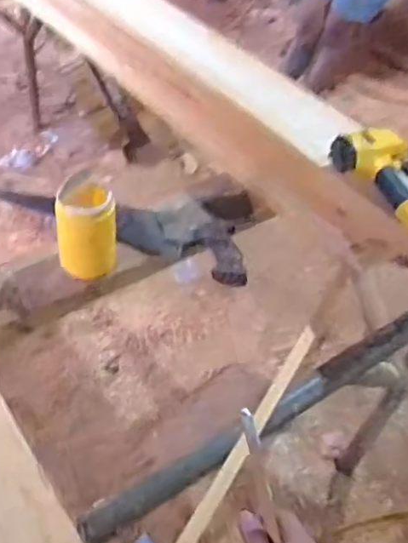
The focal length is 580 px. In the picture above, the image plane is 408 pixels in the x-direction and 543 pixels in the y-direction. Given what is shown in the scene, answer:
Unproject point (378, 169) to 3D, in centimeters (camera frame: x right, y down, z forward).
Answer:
(25.9, -15.3, 90.2)

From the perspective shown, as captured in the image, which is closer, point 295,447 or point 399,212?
point 399,212

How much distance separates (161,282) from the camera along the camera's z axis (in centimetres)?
192.5

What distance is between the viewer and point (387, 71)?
2721mm

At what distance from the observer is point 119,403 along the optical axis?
1.650 m

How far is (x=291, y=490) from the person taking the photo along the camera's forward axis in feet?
5.321

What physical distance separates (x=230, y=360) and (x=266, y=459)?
1.079 feet

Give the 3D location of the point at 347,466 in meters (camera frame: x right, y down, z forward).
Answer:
(0.374, 0.515, 1.587)

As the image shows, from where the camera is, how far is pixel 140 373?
174.7 cm

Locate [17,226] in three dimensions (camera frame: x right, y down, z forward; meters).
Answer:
(-0.675, -0.161, 2.036)

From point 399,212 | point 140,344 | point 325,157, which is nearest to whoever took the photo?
point 399,212

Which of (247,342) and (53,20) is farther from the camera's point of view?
(247,342)

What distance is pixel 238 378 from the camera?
6.047ft

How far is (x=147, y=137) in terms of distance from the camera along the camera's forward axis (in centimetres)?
234.0

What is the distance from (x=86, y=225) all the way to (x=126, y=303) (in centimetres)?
109.6

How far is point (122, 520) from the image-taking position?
73.4 cm

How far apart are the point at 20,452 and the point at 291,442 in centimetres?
109.7

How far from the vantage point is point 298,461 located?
1.631 metres

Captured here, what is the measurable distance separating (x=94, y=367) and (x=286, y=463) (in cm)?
61.8

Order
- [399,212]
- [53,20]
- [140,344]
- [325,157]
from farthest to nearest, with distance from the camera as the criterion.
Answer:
[140,344]
[53,20]
[325,157]
[399,212]

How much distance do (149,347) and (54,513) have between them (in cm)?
116.6

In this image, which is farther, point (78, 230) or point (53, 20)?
point (53, 20)
